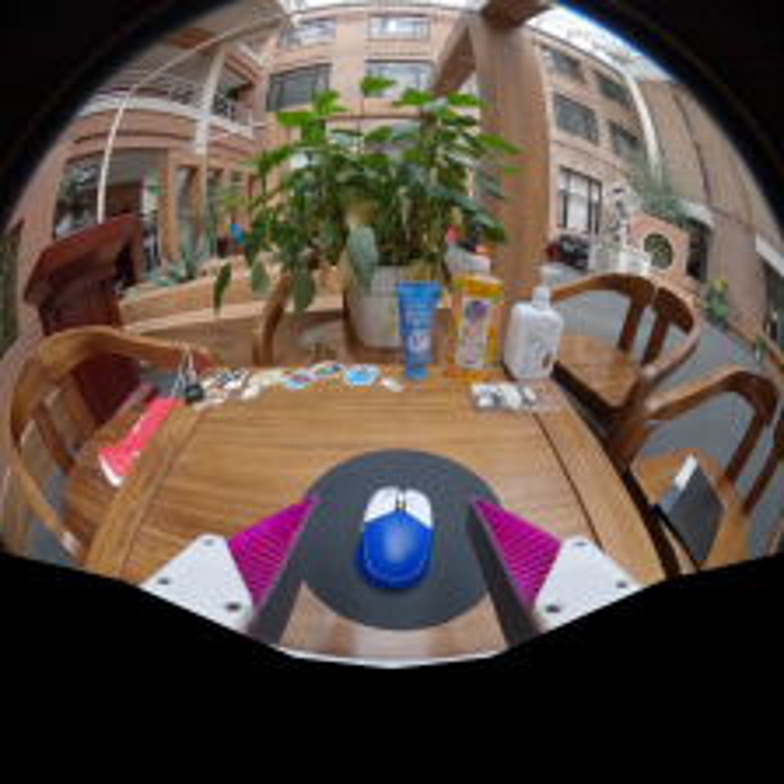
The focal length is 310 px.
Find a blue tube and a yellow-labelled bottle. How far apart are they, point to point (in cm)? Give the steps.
Blue tube: pixel (418, 327), depth: about 46.5 cm
Yellow-labelled bottle: pixel (470, 323), depth: about 44.9 cm
Offset in the image plane: about 8.0 cm
Depth offset = 46.5 - 44.9 = 1.6 cm
Total distance = sqrt(offset in the image plane^2 + depth offset^2) = sqrt(8.0^2 + 1.6^2) = 8.2 cm
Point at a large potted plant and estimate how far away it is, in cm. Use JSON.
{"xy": [351, 194], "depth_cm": 67.8}
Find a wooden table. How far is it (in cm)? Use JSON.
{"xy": [316, 449], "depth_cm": 36.8}
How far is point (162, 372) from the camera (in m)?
1.73
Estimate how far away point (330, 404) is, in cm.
45.0
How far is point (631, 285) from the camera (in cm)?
97.6
